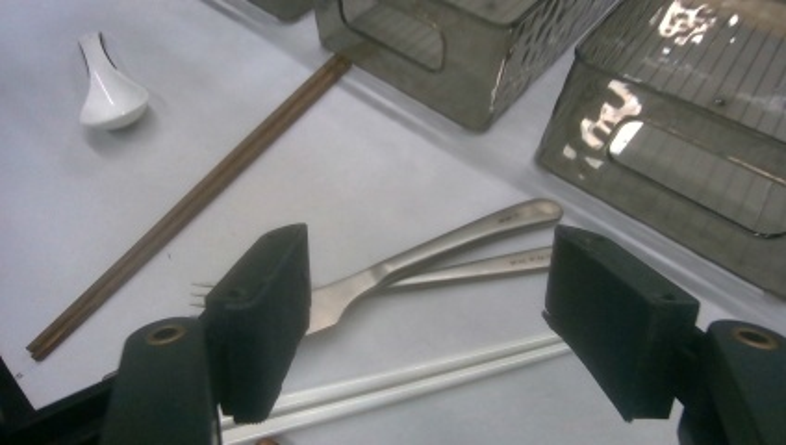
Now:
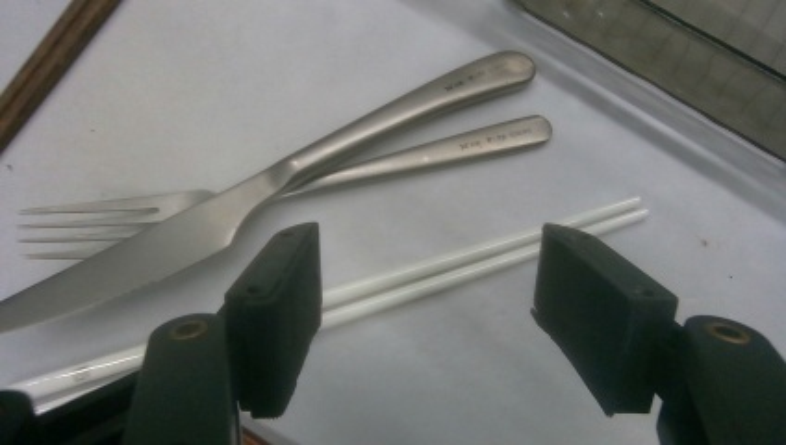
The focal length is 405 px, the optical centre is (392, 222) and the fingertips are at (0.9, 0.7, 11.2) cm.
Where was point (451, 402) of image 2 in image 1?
out of view
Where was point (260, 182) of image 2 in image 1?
[362, 278]
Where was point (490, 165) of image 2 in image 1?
[532, 278]
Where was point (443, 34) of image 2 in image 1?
[493, 184]
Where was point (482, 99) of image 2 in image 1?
[526, 230]
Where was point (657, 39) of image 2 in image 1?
[649, 197]
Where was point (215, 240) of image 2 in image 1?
[326, 319]
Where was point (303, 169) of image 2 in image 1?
[394, 271]
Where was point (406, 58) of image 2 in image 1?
[468, 199]
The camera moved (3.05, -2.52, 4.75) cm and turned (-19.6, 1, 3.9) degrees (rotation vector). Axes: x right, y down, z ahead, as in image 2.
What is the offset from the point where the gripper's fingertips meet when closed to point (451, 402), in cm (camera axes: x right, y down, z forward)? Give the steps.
Same point in image 1: out of view, so can't triangulate
Depth ≈ 14.4 cm
Right of the camera = (x − centre x) × depth / focal length = (451 − 392) × 14.4 / 405 = 2.1 cm
Down from the camera = (y − centre y) × depth / focal length = (402 − 222) × 14.4 / 405 = 6.4 cm
Offset = (right, down, depth) − fingertips = (2.1, 6.4, 14.4) − (0.9, 0.7, 11.2) = (1.2, 5.7, 3.2) cm
Between the fingers? no
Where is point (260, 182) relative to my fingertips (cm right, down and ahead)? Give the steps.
Same point in image 1: (362, 278)
Lens distortion: small
With the camera's turn undone = (362, 278) rotated by (19.6, -1, -3.9) degrees = (354, 140)
Disparity in x = 354 − 260 = 94 px
Pixels from centre = 354 − 392 = -38 px
Depth = (focal length × move right − pixels from centre × move ahead) / disparity = (405 × 3.05 − (-38) × 4.75) / 94 = (1235.25 − (-180.5)) / 94 = 1415.75 / 94 = 15.1 cm
Right of the camera = (x − centre x) × depth / focal length = (260 − 392) × 15.1 / 405 = -4.9 cm
Down from the camera = (y − centre y) × depth / focal length = (182 − 222) × 15.1 / 405 = -1.5 cm
Offset = (right, down, depth) − fingertips = (-4.9, -1.5, 15.1) − (0.9, 0.7, 11.2) = (-5.8, -2.2, 3.9) cm
Between the fingers? no
